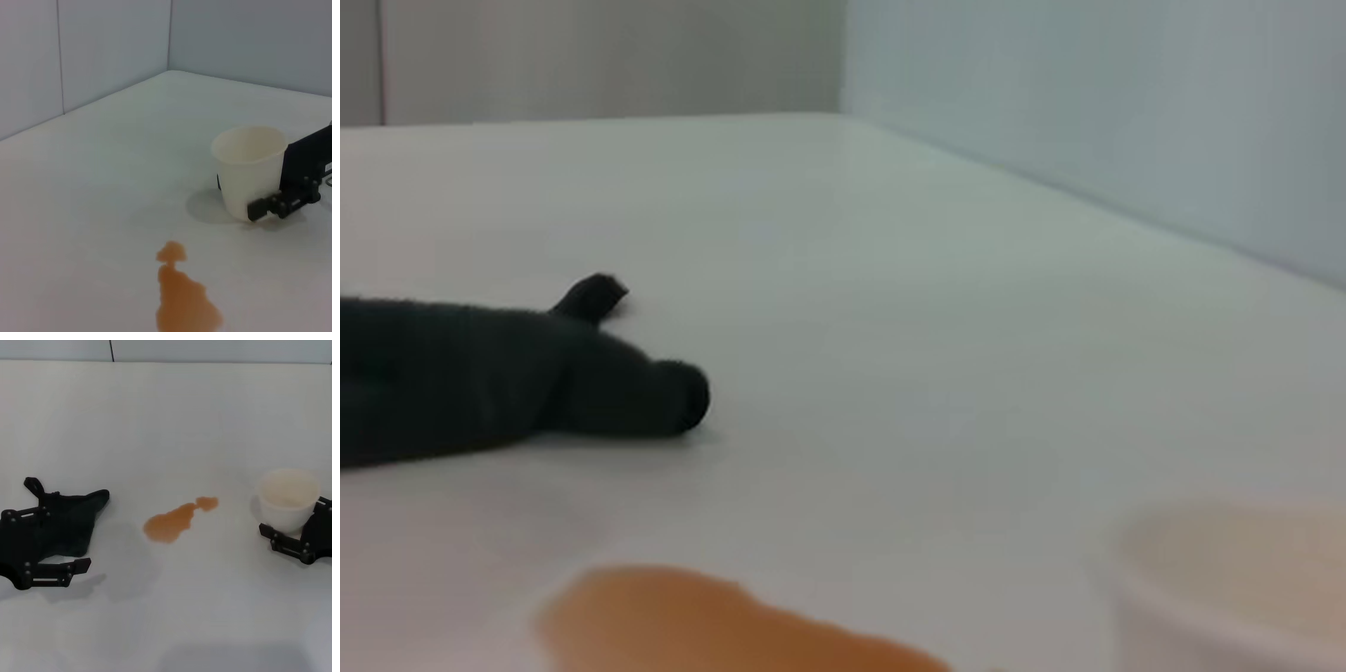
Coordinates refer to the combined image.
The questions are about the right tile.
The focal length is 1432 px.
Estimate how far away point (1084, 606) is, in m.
0.33
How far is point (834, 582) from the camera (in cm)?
32.9
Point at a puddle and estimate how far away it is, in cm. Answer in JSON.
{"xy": [766, 656], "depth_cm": 29.8}
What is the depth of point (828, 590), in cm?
32.7
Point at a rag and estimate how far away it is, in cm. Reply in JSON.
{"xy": [433, 375], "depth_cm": 37.2}
